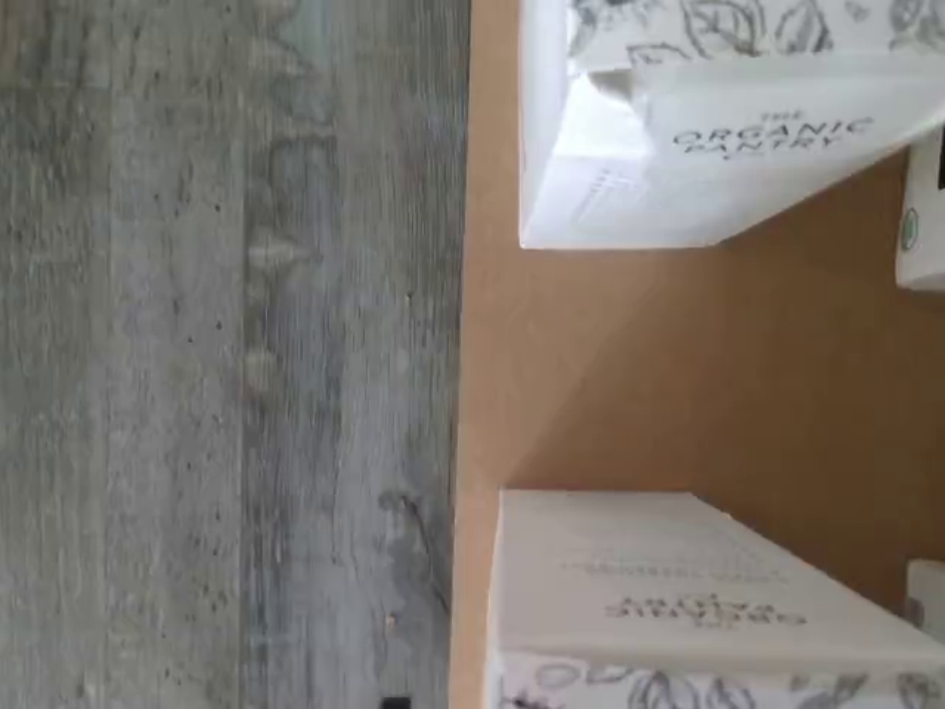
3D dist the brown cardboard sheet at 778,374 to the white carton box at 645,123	18.9 centimetres
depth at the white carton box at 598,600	14.6 centimetres
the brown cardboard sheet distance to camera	30.0 centimetres
